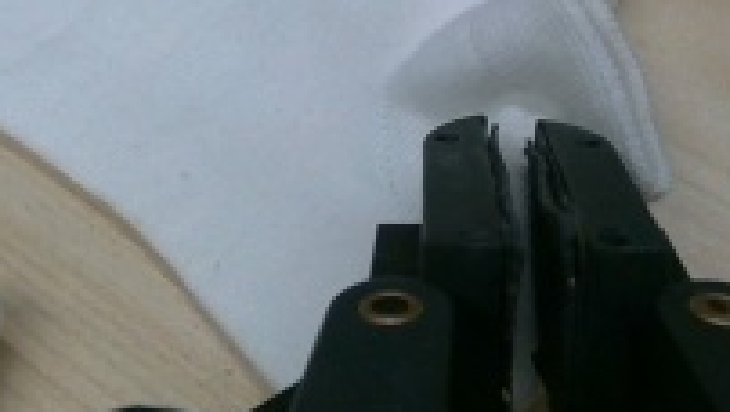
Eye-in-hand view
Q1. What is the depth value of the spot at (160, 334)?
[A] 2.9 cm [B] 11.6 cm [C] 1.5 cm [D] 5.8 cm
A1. B

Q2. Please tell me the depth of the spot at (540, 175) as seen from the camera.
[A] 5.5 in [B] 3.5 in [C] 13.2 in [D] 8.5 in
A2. B

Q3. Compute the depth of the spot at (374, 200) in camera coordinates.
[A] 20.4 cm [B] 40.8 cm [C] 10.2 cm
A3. C

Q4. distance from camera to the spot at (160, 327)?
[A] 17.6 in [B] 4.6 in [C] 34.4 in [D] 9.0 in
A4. B

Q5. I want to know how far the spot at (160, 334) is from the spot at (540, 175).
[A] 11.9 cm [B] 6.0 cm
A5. B

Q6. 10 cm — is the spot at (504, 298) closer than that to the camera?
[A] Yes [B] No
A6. A

